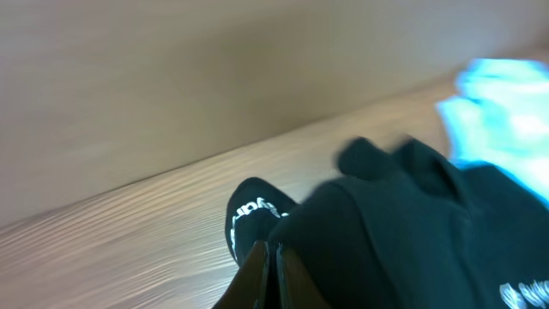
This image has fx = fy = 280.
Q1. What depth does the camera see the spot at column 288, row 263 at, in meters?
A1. 0.073 meters

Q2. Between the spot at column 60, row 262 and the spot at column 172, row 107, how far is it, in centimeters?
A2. 29.5 centimeters

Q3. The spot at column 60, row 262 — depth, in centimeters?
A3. 39.5 centimeters

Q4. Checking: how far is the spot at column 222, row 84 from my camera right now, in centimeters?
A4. 30.1 centimeters

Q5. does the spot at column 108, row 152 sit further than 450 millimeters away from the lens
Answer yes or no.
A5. no

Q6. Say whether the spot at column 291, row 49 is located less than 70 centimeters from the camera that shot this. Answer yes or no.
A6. yes

